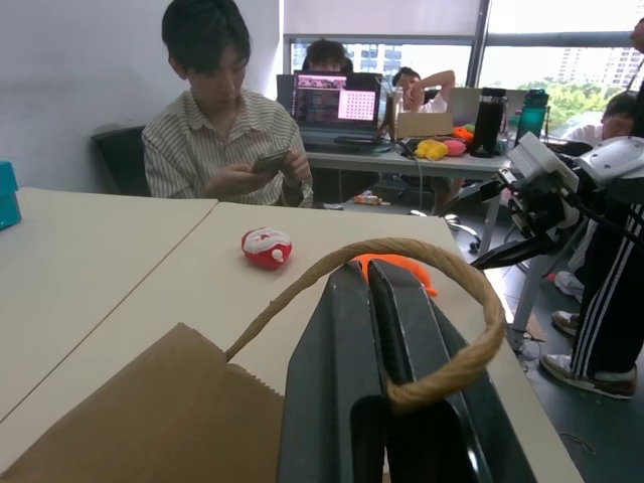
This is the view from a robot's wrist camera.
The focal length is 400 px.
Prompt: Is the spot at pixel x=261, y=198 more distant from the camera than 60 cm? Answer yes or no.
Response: yes

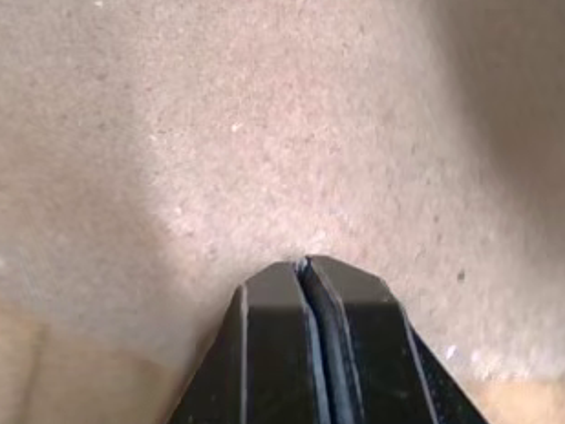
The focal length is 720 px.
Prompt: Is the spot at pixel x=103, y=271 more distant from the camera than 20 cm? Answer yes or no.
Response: no

